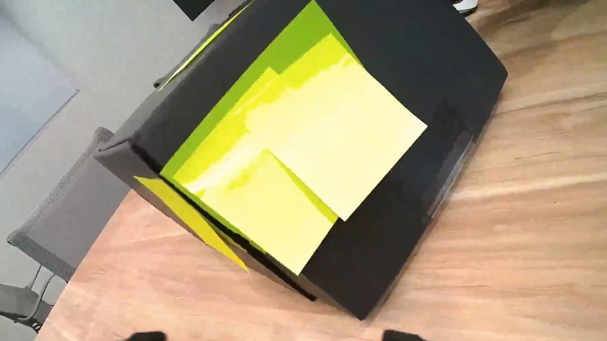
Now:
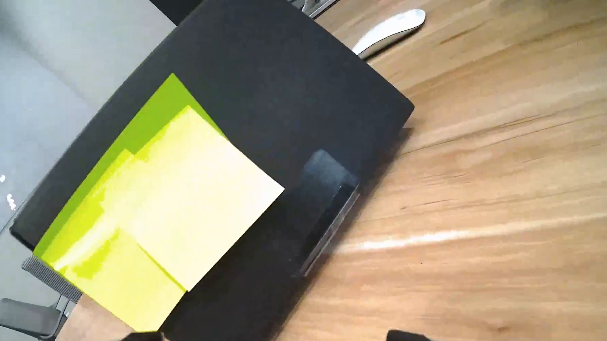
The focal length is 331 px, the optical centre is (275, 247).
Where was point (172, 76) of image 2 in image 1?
[313, 3]
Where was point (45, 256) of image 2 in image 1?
[175, 177]
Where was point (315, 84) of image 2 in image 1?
[435, 37]
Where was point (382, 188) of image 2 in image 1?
[486, 142]
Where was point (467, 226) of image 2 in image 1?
[588, 172]
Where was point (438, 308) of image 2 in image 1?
[580, 238]
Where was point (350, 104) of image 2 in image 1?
[463, 61]
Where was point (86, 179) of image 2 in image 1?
[227, 94]
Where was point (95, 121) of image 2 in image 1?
[235, 33]
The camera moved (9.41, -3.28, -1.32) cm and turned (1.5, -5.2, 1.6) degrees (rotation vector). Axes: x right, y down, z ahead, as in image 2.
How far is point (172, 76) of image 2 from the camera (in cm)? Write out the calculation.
Match in image 1: (313, 3)
Lens distortion: too large to triangulate
Depth by eye ~ 18.8 cm
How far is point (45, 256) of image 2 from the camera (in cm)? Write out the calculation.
Match in image 1: (175, 177)
Lens distortion: too large to triangulate
Depth by eye ~ 17.1 cm
